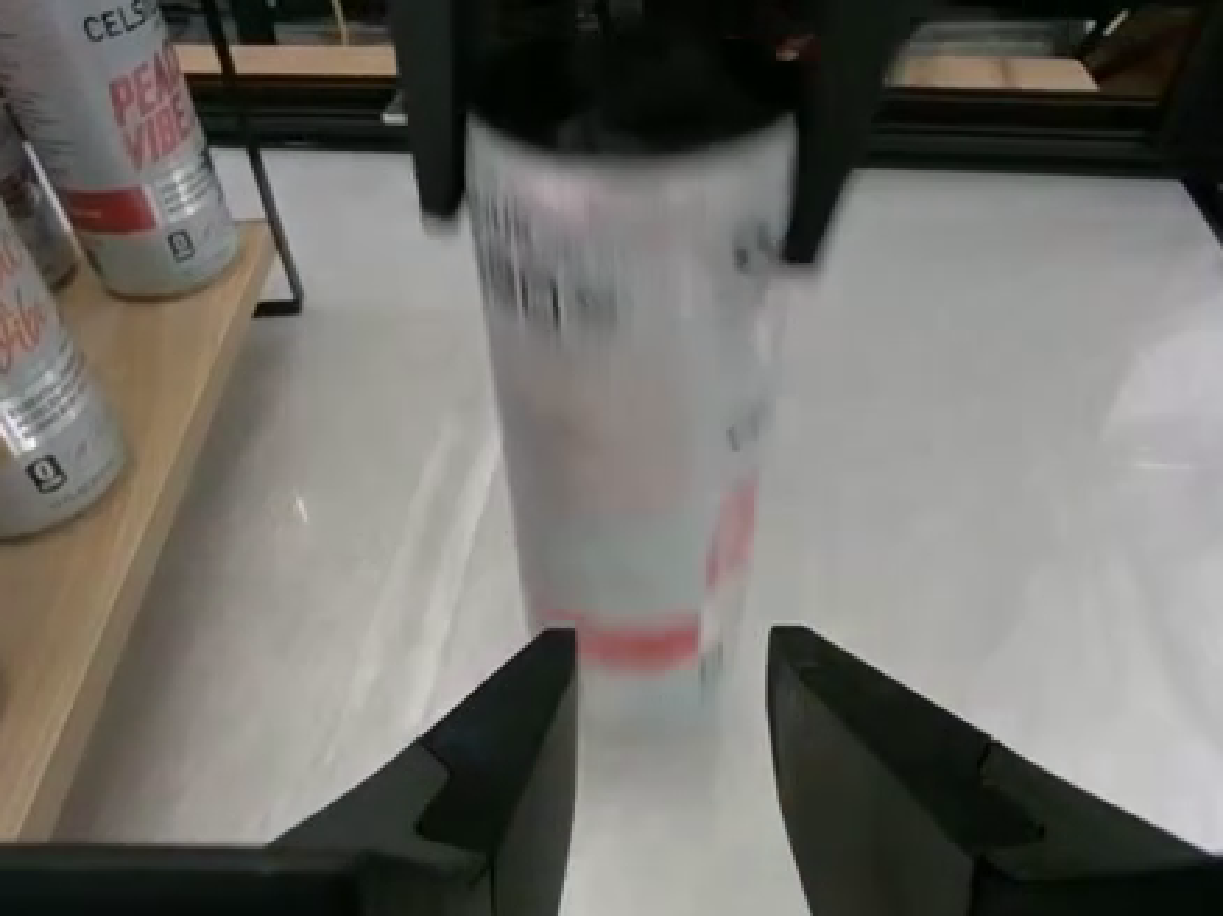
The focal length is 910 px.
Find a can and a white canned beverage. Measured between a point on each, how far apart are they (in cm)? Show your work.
Can: pixel (26, 188), depth ≈ 33.5 cm
White canned beverage: pixel (82, 54), depth ≈ 28.2 cm
Difference across the image ≈ 5.6 cm
Depth difference = 33.5 - 28.2 = 5.3 cm
Straight-line distance = sqrt(difference across the image^2 + depth difference^2) = sqrt(5.6^2 + 5.3^2) = 7.7 cm
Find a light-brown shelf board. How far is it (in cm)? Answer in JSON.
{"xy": [51, 590], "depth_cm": 24.8}
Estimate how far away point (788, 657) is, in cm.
9.6
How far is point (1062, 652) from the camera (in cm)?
27.7
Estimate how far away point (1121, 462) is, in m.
0.333
